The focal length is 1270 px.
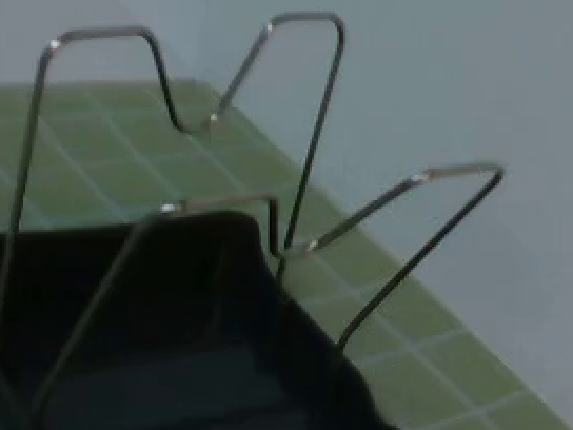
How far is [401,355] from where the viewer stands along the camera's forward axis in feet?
1.861

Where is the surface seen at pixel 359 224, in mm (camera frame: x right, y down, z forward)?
(37, 5, 653)

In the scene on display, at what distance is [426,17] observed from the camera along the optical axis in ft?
1.965

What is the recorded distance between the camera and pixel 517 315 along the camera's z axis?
57.6 centimetres

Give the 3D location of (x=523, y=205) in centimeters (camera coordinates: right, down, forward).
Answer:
(10.6, -0.4, 56.7)

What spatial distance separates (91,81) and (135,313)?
20.7cm

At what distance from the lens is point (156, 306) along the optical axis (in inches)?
21.95

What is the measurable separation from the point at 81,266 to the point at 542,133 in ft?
0.683

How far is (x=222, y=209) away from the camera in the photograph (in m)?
0.612

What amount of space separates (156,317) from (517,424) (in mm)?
160

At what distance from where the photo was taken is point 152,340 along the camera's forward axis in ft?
1.763

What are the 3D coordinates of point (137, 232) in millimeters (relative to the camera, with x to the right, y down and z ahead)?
(-65, 8, 562)

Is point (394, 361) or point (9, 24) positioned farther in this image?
point (9, 24)

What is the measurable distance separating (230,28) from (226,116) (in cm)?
5.1

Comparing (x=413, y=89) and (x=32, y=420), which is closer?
(x=32, y=420)

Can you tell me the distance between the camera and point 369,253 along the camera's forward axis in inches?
24.85

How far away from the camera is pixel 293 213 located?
2.062 feet

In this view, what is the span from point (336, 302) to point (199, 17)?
0.232 m

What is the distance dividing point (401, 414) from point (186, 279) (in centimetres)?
11.6

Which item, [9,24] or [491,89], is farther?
[9,24]

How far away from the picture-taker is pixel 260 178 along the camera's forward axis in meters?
0.667
